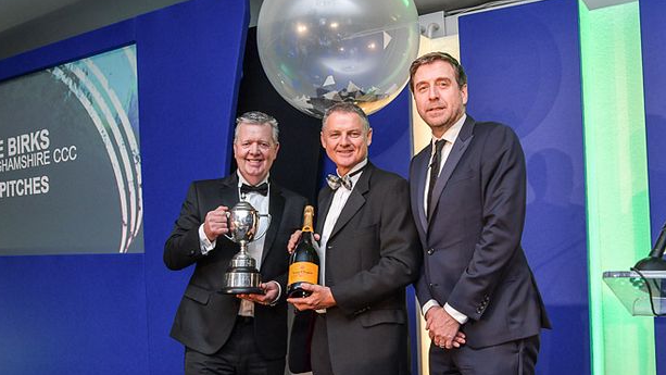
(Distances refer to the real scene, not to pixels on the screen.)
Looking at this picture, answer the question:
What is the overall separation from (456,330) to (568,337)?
4.92 feet

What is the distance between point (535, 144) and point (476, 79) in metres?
0.46

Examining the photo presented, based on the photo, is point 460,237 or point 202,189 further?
point 202,189

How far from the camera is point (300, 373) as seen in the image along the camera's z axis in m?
3.13

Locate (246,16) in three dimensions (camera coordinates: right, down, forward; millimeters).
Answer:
(-472, -926, 4201)

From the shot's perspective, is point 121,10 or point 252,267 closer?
point 252,267

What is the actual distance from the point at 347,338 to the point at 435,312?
365mm

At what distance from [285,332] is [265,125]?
82cm

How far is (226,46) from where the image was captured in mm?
4267

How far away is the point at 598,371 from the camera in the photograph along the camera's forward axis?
3.65m

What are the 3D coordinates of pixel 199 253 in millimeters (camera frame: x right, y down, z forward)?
(-509, 253, 2962)

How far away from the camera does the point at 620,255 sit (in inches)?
146

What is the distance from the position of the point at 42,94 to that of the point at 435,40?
10.0 feet

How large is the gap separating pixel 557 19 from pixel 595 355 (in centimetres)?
161

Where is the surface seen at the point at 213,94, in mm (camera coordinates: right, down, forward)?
(-665, -520, 4317)

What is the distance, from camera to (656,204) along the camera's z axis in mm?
3373

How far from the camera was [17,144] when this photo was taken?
6.01m

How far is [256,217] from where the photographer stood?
9.27 ft

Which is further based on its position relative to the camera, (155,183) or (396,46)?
(155,183)

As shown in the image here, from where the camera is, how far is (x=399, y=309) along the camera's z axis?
268 centimetres

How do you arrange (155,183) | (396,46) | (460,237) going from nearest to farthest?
1. (460,237)
2. (396,46)
3. (155,183)

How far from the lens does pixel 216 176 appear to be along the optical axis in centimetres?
423

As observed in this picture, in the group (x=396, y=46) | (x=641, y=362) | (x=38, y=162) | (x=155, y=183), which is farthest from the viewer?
(x=38, y=162)
